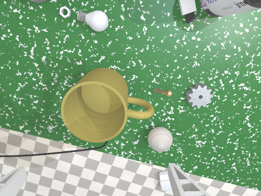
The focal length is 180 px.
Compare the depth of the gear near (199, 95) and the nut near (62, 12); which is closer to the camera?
nut
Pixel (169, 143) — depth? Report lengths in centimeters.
28.4
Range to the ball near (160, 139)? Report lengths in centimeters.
28.0
